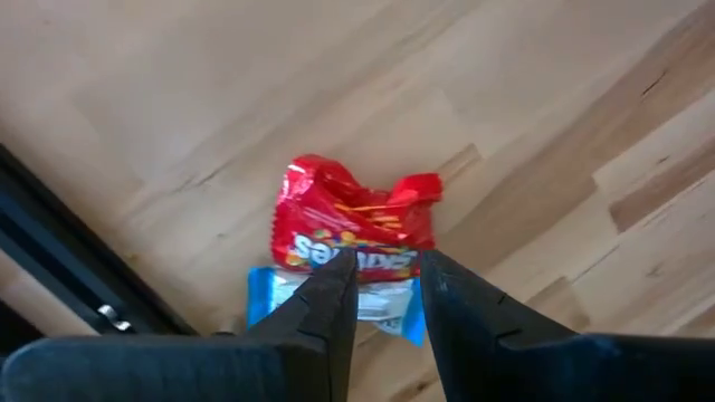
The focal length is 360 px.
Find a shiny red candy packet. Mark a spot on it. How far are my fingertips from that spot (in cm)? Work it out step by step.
Where the fingertips would meet: at (393, 267), depth ≈ 11.0 cm
Shiny red candy packet: at (336, 216), depth ≈ 16.1 cm
Forward = object depth - fingertip depth = 16.1 - 11.0 = 5.1 cm
Right of the fingertips ≈ -2.0 cm
Down from the fingertips ≈ -1.4 cm
Total distance = sqrt(forward^2 + right^2 + down^2) = sqrt(5.1^2 + (-2.0)^2 + (-1.4)^2) = 5.7 cm
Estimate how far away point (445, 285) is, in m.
0.083
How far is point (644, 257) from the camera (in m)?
0.218
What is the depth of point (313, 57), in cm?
16.4
